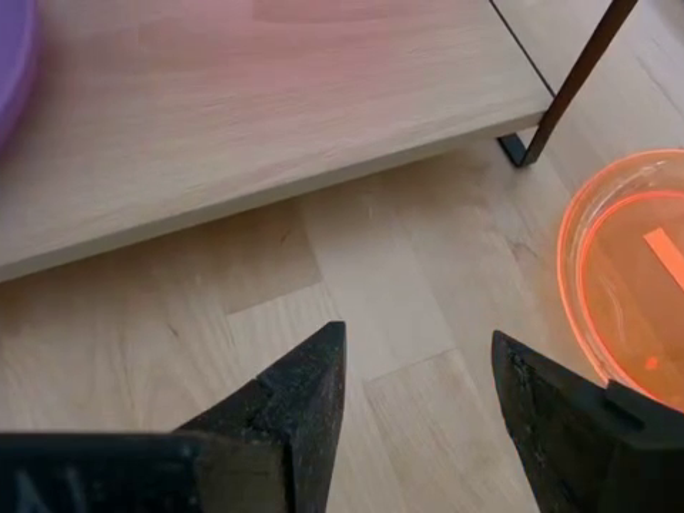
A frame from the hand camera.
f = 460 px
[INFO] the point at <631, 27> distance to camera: 11.1 inches
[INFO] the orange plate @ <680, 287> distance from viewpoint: 8.5 inches
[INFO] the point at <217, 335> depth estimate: 8.1 inches
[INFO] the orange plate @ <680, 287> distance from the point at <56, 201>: 11.0 inches
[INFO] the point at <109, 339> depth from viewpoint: 8.0 inches
